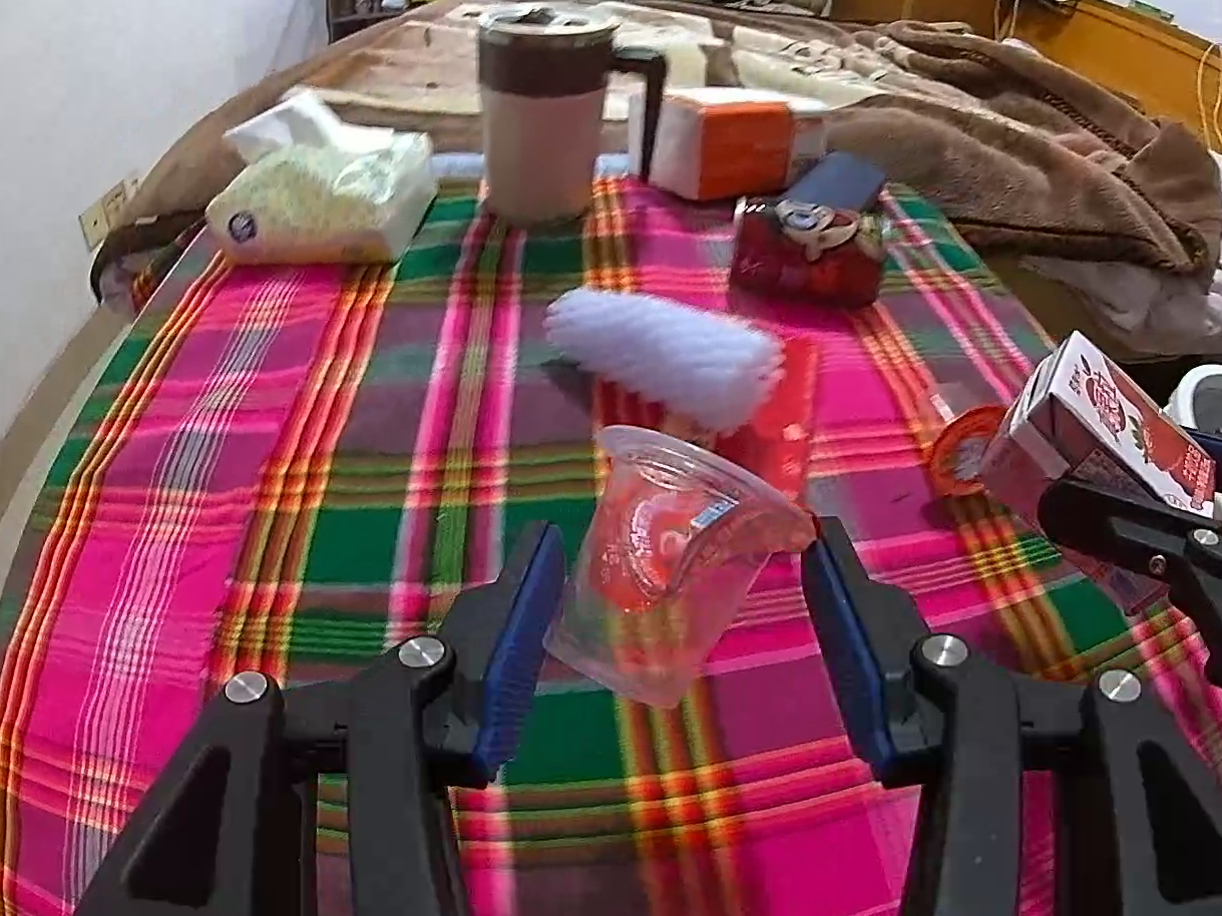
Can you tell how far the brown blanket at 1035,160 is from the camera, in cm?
Roughly 71.4 cm.
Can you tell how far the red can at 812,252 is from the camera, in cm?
Roughly 32.2 cm.
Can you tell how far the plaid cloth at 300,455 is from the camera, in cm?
Roughly 22.2 cm.
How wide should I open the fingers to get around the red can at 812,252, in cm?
roughly 5.1 cm
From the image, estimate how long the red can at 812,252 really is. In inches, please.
It measures roughly 3.2 in.
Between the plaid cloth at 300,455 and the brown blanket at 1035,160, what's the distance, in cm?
That's roughly 87.2 cm.
